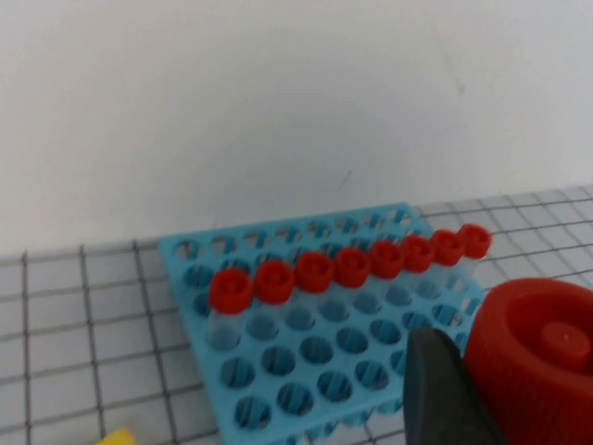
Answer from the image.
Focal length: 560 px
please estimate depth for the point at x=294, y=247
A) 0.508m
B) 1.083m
A
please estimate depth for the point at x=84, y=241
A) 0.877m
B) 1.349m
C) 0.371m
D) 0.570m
D
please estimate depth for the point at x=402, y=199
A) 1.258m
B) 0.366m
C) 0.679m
C
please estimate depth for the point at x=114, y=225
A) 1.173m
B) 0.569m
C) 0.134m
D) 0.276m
B
